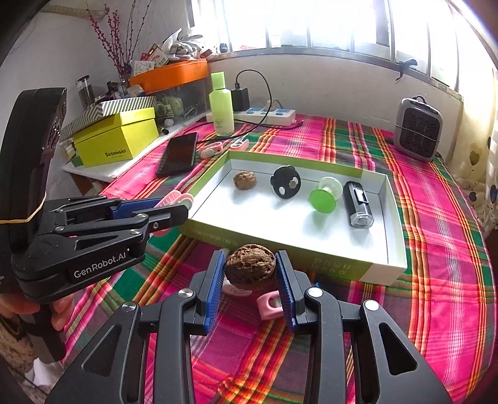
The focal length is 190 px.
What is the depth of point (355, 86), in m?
0.43
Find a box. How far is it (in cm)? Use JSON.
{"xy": [121, 143], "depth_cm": 38.9}
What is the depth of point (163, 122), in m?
0.58
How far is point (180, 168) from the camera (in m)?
0.32
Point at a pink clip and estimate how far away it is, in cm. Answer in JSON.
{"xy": [268, 312], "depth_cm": 12.9}
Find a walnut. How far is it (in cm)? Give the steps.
Pixel: (249, 268)
Edges: (226, 263), (274, 270)
Apparent size = √((274 − 226)² + (270 − 263)²) = 49 px
Real size ≈ 2.9 cm
Depth = focal length × real size ÷ apparent size = 190 × 2.9 ÷ 49 = 11.2 cm
